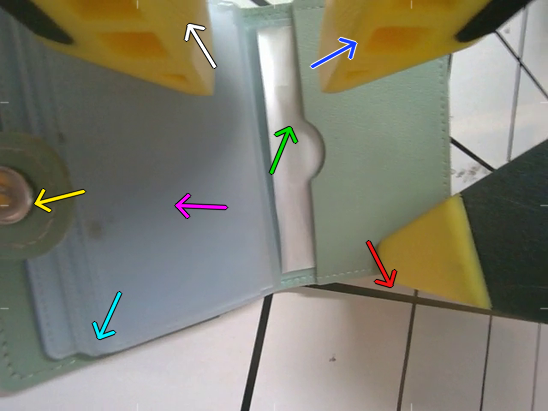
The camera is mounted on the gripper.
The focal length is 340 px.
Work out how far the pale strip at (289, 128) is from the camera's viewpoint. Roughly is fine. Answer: 5 inches.
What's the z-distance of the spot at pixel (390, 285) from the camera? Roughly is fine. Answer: 7 inches.
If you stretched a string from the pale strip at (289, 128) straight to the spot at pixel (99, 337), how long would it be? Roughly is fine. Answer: 4 inches.
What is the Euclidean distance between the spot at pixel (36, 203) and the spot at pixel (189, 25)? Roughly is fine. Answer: 2 inches.
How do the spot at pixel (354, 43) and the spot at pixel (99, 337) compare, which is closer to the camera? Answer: The spot at pixel (354, 43).
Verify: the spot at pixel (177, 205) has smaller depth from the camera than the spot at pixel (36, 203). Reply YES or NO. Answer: NO.
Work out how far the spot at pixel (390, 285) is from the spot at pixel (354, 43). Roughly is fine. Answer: 5 inches.
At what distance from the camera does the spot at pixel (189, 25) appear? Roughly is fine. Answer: 3 inches.
